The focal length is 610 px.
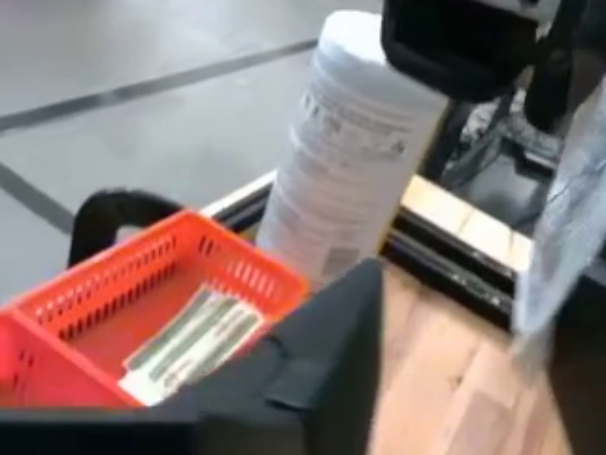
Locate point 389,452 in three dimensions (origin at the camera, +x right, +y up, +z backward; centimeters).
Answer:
(6.1, -15.4, -42.5)

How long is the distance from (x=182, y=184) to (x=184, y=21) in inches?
60.77

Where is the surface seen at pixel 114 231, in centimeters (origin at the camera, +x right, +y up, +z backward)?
(-14.3, -0.2, -50.8)

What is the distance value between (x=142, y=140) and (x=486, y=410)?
206.7 cm

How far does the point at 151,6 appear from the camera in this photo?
3.443 meters

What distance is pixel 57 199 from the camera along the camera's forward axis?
1975mm

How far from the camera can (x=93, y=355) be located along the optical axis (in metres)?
0.420

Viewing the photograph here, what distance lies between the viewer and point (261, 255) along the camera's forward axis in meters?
0.461

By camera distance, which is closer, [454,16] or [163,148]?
[454,16]

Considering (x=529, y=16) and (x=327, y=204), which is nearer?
(x=529, y=16)

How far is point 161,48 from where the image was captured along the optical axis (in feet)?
10.004

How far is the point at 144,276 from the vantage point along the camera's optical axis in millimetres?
460

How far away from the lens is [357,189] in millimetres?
468

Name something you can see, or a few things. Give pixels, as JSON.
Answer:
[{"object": "clear packet", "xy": [605, 148]}]

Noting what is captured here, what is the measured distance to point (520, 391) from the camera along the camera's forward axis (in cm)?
50.2

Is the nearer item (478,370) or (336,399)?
(336,399)

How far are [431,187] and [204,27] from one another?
9.800ft

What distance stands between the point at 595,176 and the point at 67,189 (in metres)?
2.088
